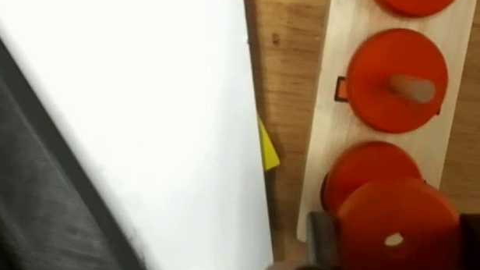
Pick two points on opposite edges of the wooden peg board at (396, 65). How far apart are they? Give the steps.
Real span ≈ 5.3 cm
Edges: (322, 54), (460, 75)
Apparent span = √((460 - 322)² + (75 - 54)²) = 140 px
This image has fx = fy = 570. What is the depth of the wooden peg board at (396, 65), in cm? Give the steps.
Distance from the camera = focal length · real span / apparent span = 570 · 5.3 / 140 = 21.6 cm
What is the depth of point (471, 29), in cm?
22.2
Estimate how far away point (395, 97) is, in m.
0.204
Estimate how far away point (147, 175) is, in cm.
20.0
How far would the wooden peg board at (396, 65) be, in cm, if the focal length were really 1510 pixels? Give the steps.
Distance from the camera = focal length · real span / apparent span = 1510 · 5.3 / 140 = 57.2 cm
